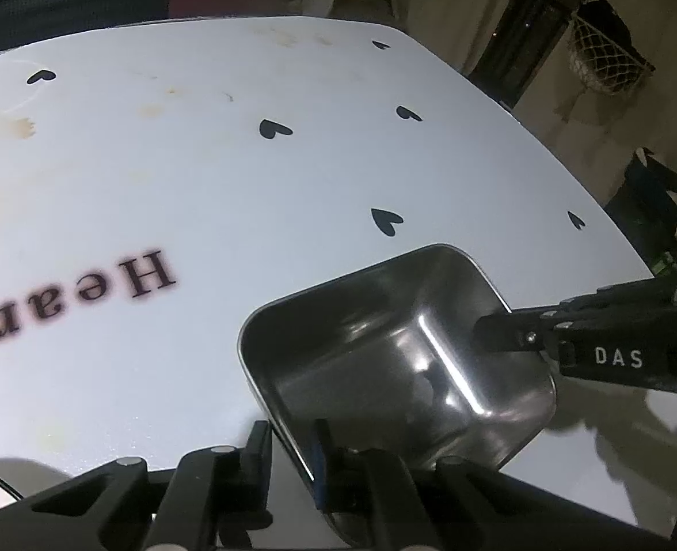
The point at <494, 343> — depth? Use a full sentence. The point at <494, 343> has a depth from the camera of 0.206 meters.
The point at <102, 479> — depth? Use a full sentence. The point at <102, 479> has a depth from the camera of 0.079 meters.
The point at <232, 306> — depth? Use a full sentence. The point at <232, 306> has a depth from the camera of 0.216 meters.
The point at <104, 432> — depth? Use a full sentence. The point at <104, 432> has a depth from the camera of 0.155 meters.
